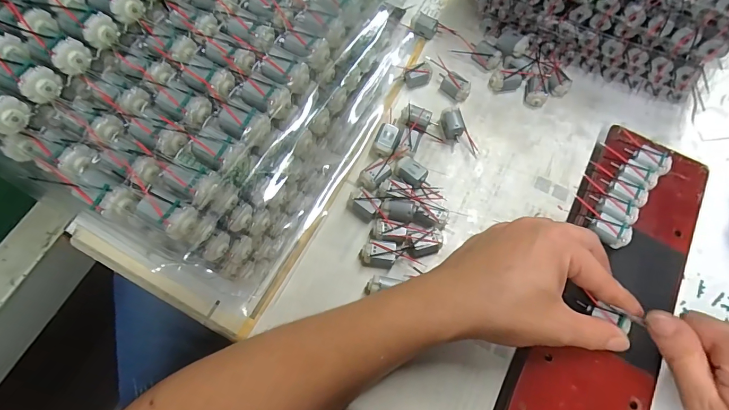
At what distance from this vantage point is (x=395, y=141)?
338mm

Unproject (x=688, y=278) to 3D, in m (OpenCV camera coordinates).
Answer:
(0.272, 0.062, 0.315)

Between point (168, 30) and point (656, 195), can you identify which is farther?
point (656, 195)

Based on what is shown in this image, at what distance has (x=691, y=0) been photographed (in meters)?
0.287

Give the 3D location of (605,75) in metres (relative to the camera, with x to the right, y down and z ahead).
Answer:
(0.248, -0.133, 0.386)

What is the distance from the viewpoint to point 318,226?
12.76 inches

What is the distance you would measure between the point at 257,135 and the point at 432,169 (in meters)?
0.182

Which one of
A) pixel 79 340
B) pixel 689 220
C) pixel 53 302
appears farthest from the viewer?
pixel 79 340

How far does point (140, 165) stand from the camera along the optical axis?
0.198 m

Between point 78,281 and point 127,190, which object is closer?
point 127,190

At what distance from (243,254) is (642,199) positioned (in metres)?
0.305

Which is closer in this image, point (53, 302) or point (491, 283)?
point (491, 283)

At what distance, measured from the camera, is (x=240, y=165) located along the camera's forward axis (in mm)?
216

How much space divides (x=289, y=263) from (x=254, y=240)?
5.5 centimetres

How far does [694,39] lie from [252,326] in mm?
422

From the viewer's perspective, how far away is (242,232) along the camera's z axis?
25.0 cm

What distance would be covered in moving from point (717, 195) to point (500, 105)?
0.210m

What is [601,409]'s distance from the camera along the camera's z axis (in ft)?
0.832

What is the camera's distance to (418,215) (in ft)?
1.035

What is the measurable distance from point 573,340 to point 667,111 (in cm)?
28.8

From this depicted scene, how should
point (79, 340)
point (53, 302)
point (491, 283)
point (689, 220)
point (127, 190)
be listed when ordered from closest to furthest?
point (127, 190) → point (491, 283) → point (689, 220) → point (53, 302) → point (79, 340)

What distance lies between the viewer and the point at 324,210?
1.082 feet

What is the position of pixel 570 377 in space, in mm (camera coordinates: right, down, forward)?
(143, 120, 261)
